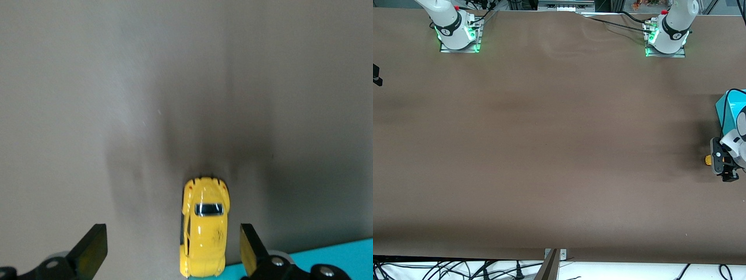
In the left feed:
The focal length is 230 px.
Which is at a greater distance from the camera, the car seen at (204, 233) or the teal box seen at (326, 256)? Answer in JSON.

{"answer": "teal box"}

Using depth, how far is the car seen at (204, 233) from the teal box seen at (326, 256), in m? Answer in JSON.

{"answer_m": 0.150}

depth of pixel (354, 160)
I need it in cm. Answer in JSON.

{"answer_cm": 24.6}

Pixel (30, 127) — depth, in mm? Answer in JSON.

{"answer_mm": 206}

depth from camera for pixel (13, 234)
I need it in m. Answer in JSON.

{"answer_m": 0.225}

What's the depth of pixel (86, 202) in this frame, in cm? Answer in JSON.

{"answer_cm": 22.6}

